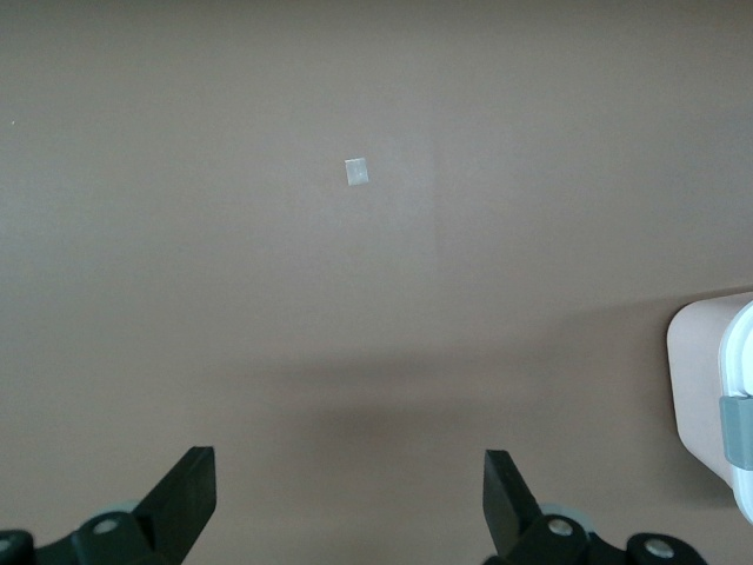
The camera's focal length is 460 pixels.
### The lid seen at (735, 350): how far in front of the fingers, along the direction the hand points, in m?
About 0.232 m

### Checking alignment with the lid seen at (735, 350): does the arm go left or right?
Right

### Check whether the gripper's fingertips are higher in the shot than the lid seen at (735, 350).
No

